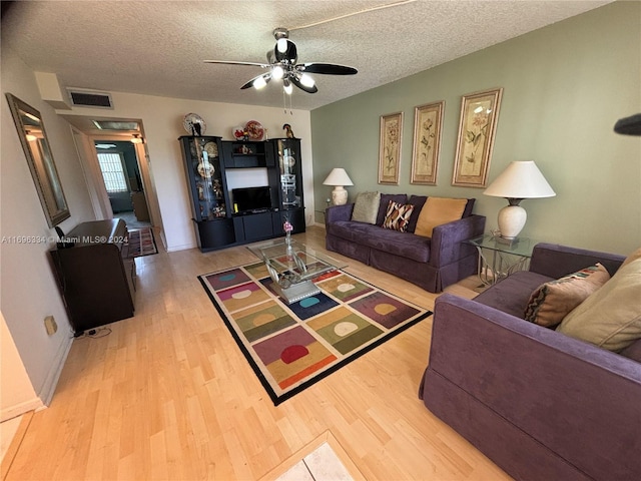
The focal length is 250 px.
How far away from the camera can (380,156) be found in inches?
148

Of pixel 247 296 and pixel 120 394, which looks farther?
pixel 247 296

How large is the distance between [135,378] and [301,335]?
3.63 ft

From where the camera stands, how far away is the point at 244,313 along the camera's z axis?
230 centimetres

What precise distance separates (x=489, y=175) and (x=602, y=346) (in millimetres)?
2206

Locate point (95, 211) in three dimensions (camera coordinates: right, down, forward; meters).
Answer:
(-4.06, -0.52, 4.59)

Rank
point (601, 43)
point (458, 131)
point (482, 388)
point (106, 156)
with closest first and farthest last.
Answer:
point (482, 388) < point (601, 43) < point (458, 131) < point (106, 156)

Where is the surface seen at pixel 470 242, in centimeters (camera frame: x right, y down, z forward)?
(147, 1, 249)

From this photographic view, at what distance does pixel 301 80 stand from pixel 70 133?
12.4ft

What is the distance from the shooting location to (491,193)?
2182 mm

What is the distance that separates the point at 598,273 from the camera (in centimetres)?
130

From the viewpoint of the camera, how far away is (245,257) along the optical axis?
377 cm

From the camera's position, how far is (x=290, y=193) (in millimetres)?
4703

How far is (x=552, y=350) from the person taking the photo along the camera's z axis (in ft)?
2.77

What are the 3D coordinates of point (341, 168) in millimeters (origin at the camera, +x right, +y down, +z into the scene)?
(350, -1221, 4332)

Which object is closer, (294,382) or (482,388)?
(482,388)

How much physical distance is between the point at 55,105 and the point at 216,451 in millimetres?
4061

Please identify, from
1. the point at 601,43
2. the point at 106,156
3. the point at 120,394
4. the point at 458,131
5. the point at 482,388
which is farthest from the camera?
the point at 106,156

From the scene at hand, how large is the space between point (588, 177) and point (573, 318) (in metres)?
1.81

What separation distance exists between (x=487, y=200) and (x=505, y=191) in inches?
25.7

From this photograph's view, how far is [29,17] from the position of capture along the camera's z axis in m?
1.71

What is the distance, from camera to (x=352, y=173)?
432 centimetres

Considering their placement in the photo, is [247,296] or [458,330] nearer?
[458,330]
